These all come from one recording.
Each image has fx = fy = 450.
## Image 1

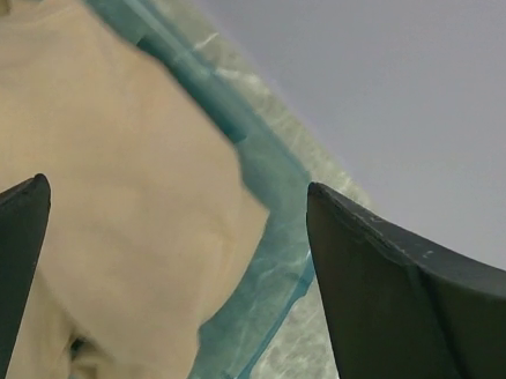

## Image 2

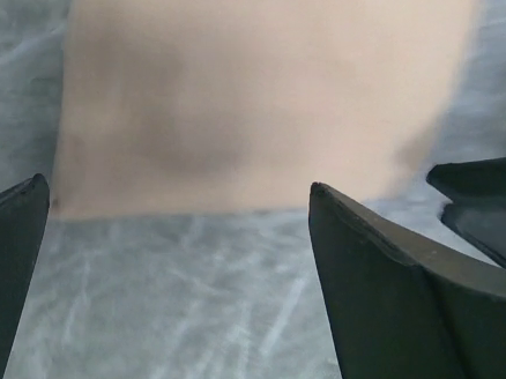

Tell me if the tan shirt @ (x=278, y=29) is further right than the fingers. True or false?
True

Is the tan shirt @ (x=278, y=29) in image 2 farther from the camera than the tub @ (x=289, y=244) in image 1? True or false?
False

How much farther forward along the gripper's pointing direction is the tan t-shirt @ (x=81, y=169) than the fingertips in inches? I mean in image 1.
3.1in

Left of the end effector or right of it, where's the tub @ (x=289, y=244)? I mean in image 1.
Right

